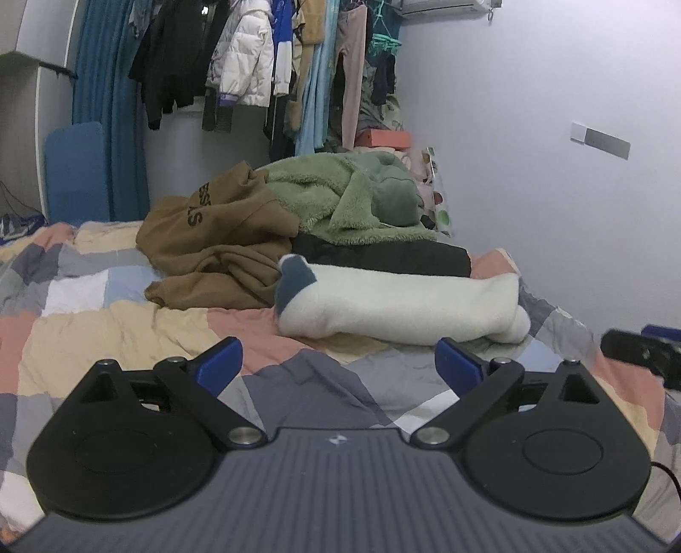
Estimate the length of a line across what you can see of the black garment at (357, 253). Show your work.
Real size ≈ 44.8 cm
Edges: (292, 249), (470, 260)
Apparent size = √((470 − 292)² + (260 − 249)²) = 178 px
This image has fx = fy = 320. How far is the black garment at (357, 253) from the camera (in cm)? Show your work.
Distance from the camera = focal length × real size ÷ apparent size = 320 × 44.8 ÷ 178 = 80.5 cm
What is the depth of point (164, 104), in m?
1.317
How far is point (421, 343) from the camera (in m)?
0.557
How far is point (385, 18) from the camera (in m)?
1.879
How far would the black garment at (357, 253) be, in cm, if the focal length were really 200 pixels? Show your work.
Distance from the camera = focal length × real size ÷ apparent size = 200 × 44.8 ÷ 178 = 50.3 cm
